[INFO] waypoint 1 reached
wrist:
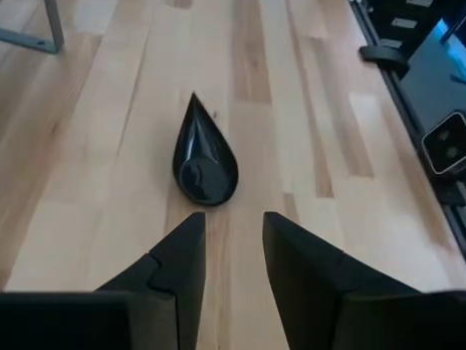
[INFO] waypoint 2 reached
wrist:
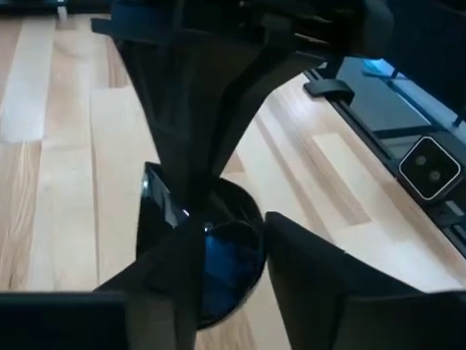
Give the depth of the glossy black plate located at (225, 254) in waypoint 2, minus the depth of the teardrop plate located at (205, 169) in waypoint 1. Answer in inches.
-5.7
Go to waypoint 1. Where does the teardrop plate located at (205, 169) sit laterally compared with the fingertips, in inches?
left by 0.5
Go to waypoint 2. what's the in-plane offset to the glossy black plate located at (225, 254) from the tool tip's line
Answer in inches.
left by 0.2, down by 0.2
